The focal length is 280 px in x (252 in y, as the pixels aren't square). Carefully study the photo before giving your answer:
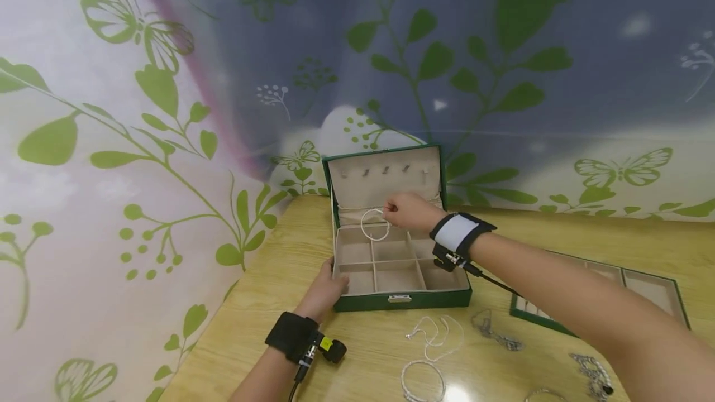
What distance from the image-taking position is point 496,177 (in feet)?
1.798

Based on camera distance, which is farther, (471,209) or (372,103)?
(471,209)

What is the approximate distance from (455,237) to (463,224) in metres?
0.022

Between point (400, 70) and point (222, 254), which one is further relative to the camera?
point (222, 254)

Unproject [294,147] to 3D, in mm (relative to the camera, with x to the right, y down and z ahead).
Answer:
(-139, -131, 623)

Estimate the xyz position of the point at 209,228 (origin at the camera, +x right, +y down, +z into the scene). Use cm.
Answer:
(-25.6, 5.3, 48.8)

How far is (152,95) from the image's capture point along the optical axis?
1.389 ft

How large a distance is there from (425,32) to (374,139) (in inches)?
8.74

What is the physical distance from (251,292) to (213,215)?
189mm

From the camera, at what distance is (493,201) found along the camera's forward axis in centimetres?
59.6

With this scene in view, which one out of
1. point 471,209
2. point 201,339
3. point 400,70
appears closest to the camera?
point 400,70

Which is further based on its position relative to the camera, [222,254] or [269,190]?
[269,190]

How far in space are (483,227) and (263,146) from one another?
468mm

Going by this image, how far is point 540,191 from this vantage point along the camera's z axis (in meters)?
0.540

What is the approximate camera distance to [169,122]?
17.61 inches

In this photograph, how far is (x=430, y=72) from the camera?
1.454ft

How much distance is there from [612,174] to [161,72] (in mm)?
739

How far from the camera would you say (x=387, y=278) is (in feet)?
1.732

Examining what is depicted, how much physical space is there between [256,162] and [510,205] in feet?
1.853

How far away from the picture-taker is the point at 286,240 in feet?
2.198

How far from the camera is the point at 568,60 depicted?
1.243ft

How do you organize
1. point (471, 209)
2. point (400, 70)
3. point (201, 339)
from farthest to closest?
point (471, 209), point (201, 339), point (400, 70)

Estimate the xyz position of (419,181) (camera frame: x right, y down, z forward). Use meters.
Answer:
(0.123, -0.043, 0.556)
